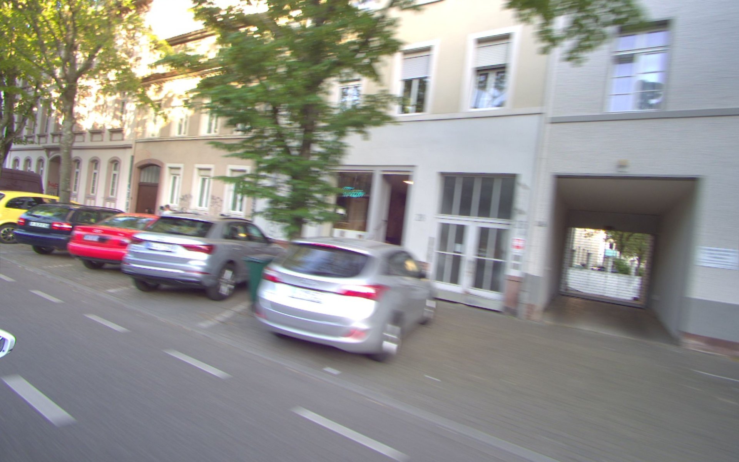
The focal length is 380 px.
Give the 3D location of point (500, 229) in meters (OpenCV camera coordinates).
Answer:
(3.41, -0.31, 9.99)

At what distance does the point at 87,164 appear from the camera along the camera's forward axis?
21.7 m

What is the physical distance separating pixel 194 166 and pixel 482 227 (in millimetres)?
12748

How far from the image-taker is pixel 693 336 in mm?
7671

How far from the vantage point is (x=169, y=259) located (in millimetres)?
6640

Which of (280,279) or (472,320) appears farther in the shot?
(472,320)

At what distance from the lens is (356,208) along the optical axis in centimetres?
1590

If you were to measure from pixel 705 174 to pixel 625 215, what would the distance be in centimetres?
686

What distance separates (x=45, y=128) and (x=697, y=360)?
115ft

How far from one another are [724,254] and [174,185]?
771 inches

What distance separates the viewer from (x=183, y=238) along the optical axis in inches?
264

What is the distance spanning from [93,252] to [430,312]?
738 cm

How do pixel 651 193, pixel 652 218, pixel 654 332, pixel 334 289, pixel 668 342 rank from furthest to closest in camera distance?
pixel 652 218 → pixel 651 193 → pixel 654 332 → pixel 668 342 → pixel 334 289

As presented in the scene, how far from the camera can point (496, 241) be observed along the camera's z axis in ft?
32.9

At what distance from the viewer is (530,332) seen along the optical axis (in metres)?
7.76

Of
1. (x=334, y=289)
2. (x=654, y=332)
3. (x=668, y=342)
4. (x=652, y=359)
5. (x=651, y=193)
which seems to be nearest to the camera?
(x=334, y=289)

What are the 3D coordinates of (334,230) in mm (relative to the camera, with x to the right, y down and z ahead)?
(-1261, -347, 13033)

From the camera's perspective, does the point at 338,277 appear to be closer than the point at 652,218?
Yes

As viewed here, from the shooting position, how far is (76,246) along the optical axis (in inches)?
330

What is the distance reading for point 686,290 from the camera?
7906 mm

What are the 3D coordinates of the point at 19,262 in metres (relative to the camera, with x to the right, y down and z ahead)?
(-8.53, 0.49, 9.21)

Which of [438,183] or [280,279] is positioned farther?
[438,183]

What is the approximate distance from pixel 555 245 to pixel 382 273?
9.50 metres
